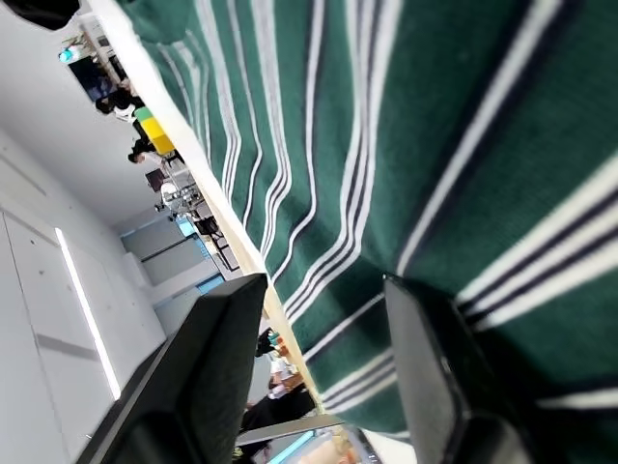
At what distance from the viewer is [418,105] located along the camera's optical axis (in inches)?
2.83

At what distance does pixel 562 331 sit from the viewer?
0.218ft

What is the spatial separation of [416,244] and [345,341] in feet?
0.196

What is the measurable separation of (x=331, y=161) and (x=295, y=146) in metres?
0.023

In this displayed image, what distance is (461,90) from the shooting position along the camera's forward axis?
0.064 metres

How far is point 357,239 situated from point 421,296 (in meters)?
0.039

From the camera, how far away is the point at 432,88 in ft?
0.223

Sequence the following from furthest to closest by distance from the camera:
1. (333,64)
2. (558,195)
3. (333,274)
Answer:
1. (333,274)
2. (333,64)
3. (558,195)

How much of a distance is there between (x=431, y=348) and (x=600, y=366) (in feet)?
0.116

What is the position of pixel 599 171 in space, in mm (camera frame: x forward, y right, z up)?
(53, 52, 15)

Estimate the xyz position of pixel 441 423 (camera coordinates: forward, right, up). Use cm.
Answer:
(5.7, 2.5, -3.3)

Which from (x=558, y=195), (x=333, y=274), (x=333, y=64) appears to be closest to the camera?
(x=558, y=195)

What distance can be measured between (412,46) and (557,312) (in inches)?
2.71

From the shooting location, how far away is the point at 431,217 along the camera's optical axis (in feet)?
0.277

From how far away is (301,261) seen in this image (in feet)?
0.467

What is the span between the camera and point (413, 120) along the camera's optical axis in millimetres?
74

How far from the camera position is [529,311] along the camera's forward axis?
72mm

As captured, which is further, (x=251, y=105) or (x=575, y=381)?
(x=251, y=105)

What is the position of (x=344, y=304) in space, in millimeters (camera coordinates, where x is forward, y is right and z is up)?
(122, 12, -21)

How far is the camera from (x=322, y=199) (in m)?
0.121

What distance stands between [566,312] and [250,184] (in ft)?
0.521

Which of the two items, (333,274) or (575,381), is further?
(333,274)

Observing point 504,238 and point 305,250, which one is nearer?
point 504,238
